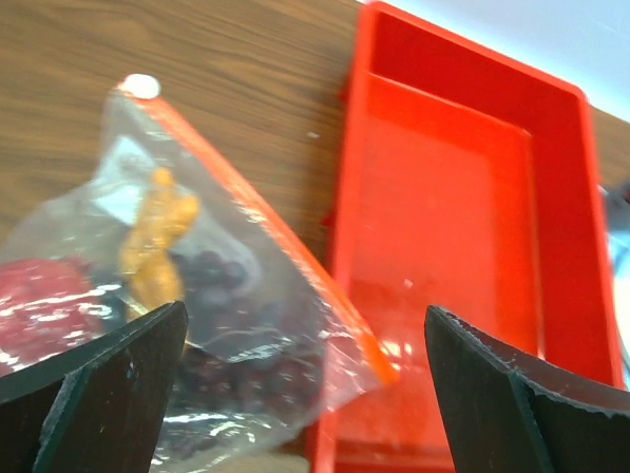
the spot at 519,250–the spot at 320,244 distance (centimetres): 24.3
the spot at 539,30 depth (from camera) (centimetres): 52.0
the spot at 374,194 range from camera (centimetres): 42.2
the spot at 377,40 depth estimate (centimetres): 43.0
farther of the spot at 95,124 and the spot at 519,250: spot at 519,250
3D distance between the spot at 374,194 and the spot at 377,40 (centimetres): 16.2
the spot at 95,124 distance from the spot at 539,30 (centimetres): 53.0
